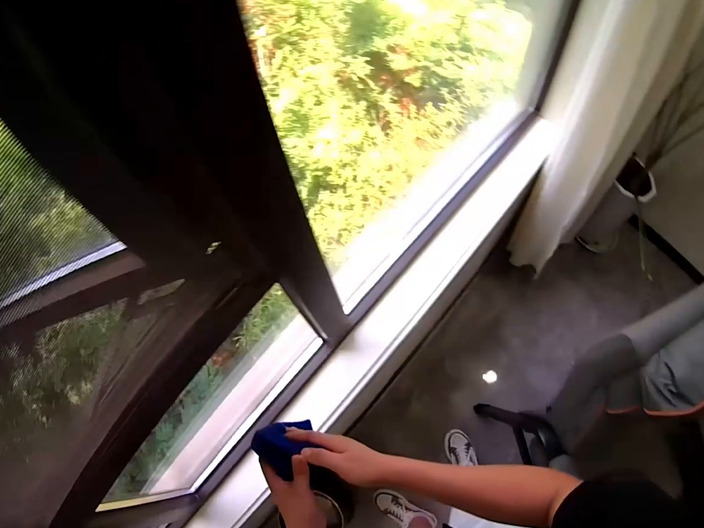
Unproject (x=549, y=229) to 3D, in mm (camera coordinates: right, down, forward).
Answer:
(737, -142, 1231)

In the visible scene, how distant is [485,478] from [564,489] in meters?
0.107

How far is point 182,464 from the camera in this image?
2.617 ft

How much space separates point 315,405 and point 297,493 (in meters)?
0.418

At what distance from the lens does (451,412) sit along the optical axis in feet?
4.465

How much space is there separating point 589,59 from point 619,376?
2.823 feet

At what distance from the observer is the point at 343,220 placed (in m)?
5.862

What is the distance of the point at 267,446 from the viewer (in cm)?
45.5

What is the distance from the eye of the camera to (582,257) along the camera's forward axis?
1540mm

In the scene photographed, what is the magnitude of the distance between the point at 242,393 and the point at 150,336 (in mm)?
569

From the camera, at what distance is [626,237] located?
146.2 cm

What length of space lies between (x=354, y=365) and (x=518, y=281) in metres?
1.061

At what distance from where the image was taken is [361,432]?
1.354 meters

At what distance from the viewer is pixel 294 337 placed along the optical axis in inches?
36.78

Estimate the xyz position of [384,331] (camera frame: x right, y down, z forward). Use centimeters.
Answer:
(8.0, 16.8, 89.8)

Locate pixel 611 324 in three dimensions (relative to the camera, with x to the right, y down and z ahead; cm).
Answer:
(115.9, 26.0, 133.1)

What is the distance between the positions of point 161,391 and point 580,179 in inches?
45.47

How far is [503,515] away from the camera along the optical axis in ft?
1.168
